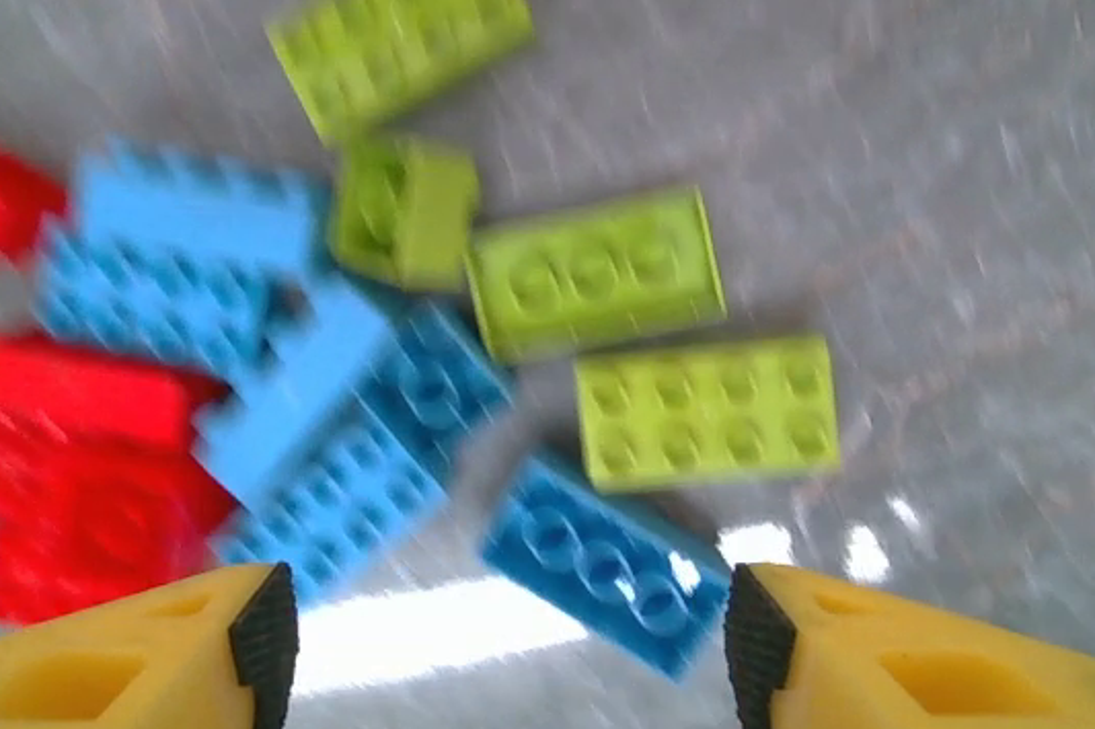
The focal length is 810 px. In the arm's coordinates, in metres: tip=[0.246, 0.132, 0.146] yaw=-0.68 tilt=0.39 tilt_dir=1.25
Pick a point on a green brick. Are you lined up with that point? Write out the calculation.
Green brick: pixel (615, 272)
Going straight down, the gripper lands at: (575, 392)
Offset right in the image ~ 0.010 m
Offset up in the image ~ 0.031 m
Image right, in the arm's axes = (cos(yaw), sin(yaw)) = (cos(-0.68), sin(-0.68)) = (0.778, -0.629)
Image up, in the arm's axes = (-sin(yaw), cos(yaw)) = (0.629, 0.778)
Move = offset right * image right + offset up * image up = 0.010 * (0.778, -0.629) + 0.031 * (0.629, 0.778) = (0.027, 0.018) m
Goal = tip + move = (0.246, 0.132) + (0.027, 0.018) = (0.273, 0.150) m
Length of the move = sqrt(0.027**2 + 0.018**2) = 0.032 m
Lined up (within 0.02 m)? 0.032 >= 0.02, so no
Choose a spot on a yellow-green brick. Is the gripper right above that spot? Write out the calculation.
Yellow-green brick: pixel (701, 411)
Going straight down, the gripper lands at: (575, 392)
Offset right in the image ~ 0.033 m
Offset up in the image ~ -0.004 m
Image right, in the arm's axes = (cos(yaw), sin(yaw)) = (cos(-0.68), sin(-0.68)) = (0.778, -0.629)
Image up, in the arm's axes = (-sin(yaw), cos(yaw)) = (0.629, 0.778)
Move = offset right * image right + offset up * image up = 0.033 * (0.778, -0.629) + (-0.004) * (0.629, 0.778) = (0.023, -0.024) m
Goal = tip + move = (0.246, 0.132) + (0.023, -0.024) = (0.269, 0.108) m
Length of the move = sqrt(0.023**2 + (-0.024)**2) = 0.033 m
Lined up (within 0.02 m)? 0.033 >= 0.02, so no
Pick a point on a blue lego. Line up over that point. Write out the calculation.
Blue lego: pixel (644, 582)
Going straight down, the gripper lands at: (575, 392)
Offset right in the image ~ 0.019 m
Offset up in the image ~ -0.050 m
Image right, in the arm's axes = (cos(yaw), sin(yaw)) = (cos(-0.68), sin(-0.68)) = (0.778, -0.629)
Image up, in the arm's axes = (-sin(yaw), cos(yaw)) = (0.629, 0.778)
Move = offset right * image right + offset up * image up = 0.019 * (0.778, -0.629) + (-0.050) * (0.629, 0.778) = (-0.017, -0.051) m
Goal = tip + move = (0.246, 0.132) + (-0.017, -0.051) = (0.229, 0.081) m
Length of the move = sqrt((-0.017)**2 + (-0.051)**2) = 0.054 m
Lined up before the move (within 0.02 m)? 0.054 >= 0.02, so no
